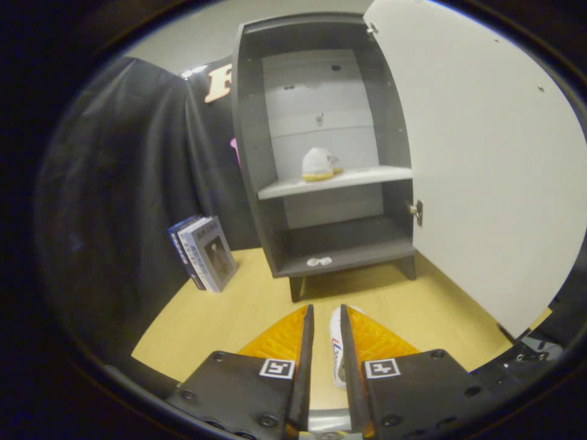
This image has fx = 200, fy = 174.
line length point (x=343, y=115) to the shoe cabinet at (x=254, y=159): 0.378 m.
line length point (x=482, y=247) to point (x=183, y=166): 1.068 m.
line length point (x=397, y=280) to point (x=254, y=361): 0.511 m.
